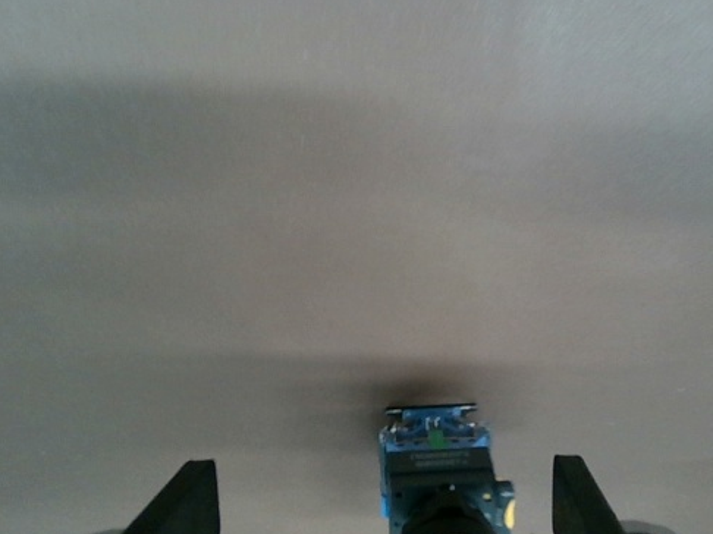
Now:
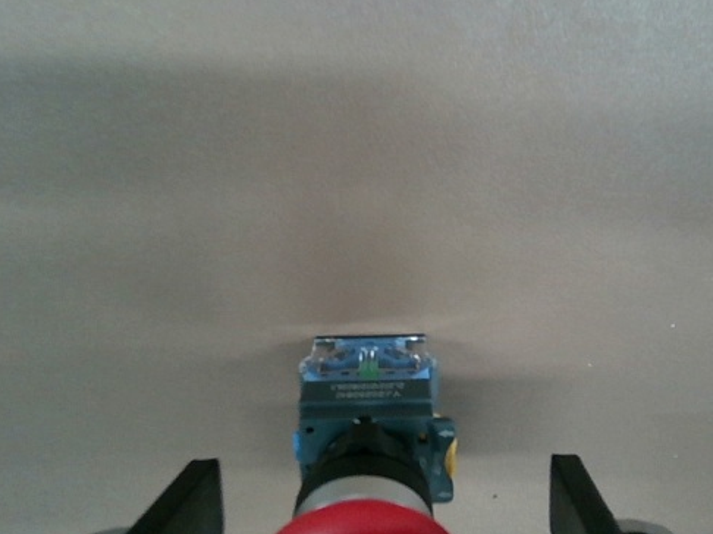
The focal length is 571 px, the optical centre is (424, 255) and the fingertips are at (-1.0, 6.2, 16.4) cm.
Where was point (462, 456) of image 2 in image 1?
[517, 510]
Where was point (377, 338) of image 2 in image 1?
[437, 407]
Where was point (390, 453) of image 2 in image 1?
[468, 514]
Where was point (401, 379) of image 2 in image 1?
[465, 447]
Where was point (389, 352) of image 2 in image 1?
[449, 421]
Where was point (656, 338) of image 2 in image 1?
[666, 400]
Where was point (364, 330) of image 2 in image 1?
[425, 400]
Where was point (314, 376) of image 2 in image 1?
[393, 446]
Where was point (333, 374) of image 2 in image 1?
[408, 444]
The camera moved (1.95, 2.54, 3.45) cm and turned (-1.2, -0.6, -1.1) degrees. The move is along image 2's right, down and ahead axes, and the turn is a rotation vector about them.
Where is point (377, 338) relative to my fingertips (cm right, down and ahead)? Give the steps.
Match in image 1: (437, 407)
Lens distortion: small
Without the rotation = (437, 407) rotated by (1.2, 0.6, 1.1) degrees = (440, 395)
Parallax in x = 440 - 377 = 63 px
Pixels from centre = 440 - 424 = 16 px
Depth = (focal length × move right - pixels from centre × move ahead) / parallax = (571 × 1.95 - 16 × 3.45) / 63 = (1113.45 - 55.2) / 63 = 1058.25 / 63 = 16.8 cm
Right of the camera = (x - centre x) × depth / focal length = (377 - 424) × 16.8 / 571 = -1.4 cm
Down from the camera = (y - centre y) × depth / focal length = (338 - 255) × 16.8 / 571 = 2.4 cm
From the fingertips = (right, down, depth) - fingertips = (-1.4, 2.4, 16.8) - (-1.0, 6.2, 16.4) = (-0.4, -3.8, 0.4) cm
Between the fingers? no
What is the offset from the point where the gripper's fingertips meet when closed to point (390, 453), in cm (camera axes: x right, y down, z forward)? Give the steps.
Match in image 1: (468, 514)
Lens distortion: small
Without the rotation = (468, 514) rotated by (1.2, 0.6, 1.1) degrees = (469, 501)
Parallax in x = 469 - 390 = 79 px
Pixels from centre = 469 - 424 = 45 px
Depth = (focal length × move right - pixels from centre × move ahead) / parallax = (571 × 1.95 - 45 × 3.45) / 79 = (1113.45 - 155.25) / 79 = 958.2 / 79 = 12.1 cm
Right of the camera = (x - centre x) × depth / focal length = (390 - 424) × 12.1 / 571 = -0.7 cm
Down from the camera = (y - centre y) × depth / focal length = (453 - 255) × 12.1 / 571 = 4.2 cm
From the fingertips = (right, down, depth) - fingertips = (-0.7, 4.2, 12.1) - (-1.0, 6.2, 16.4) = (0.3, -2.0, -4.3) cm
Between the fingers? no
